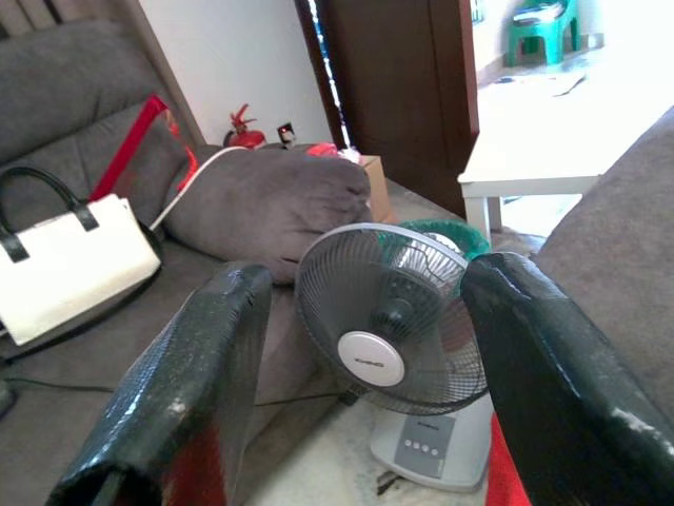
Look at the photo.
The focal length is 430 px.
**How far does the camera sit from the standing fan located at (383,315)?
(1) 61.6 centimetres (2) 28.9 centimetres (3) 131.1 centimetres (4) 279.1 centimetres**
(1)

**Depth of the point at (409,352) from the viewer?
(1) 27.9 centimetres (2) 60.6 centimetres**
(2)

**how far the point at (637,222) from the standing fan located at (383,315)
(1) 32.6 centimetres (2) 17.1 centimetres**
(1)

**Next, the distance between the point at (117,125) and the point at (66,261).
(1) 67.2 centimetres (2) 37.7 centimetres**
(2)

